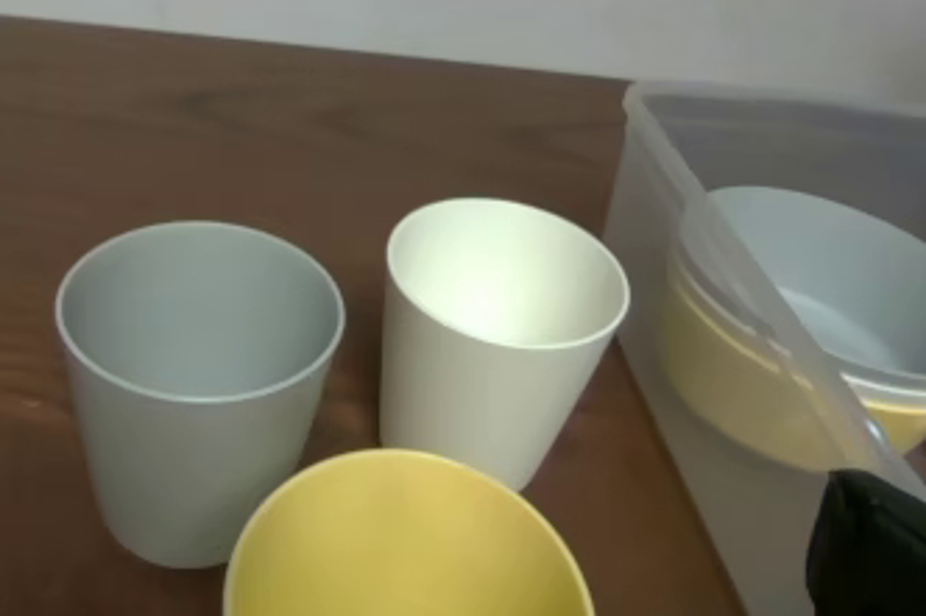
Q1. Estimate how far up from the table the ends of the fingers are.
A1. 16.8 centimeters

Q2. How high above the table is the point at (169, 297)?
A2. 6.1 centimeters

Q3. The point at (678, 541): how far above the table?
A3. 0.0 centimeters

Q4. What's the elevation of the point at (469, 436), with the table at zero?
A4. 4.1 centimeters

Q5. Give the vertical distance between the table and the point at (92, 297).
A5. 7.4 centimeters

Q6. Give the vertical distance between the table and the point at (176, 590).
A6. 0.0 centimeters

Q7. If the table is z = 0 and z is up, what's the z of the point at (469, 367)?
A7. 7.2 centimeters

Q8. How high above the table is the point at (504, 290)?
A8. 5.4 centimeters

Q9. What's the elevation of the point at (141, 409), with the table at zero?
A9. 7.7 centimeters

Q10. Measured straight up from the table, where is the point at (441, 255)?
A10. 6.5 centimeters

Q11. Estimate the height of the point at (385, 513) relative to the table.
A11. 7.0 centimeters

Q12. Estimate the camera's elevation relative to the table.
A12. 24.8 centimeters

